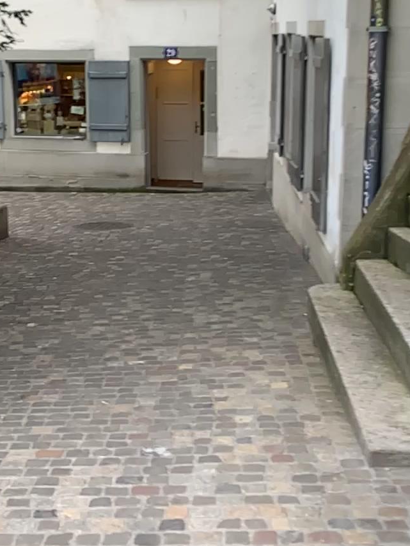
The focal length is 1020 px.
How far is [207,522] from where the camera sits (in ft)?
11.8

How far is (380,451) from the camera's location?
414cm

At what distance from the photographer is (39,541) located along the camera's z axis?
3480 millimetres

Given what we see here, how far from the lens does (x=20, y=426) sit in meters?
4.64
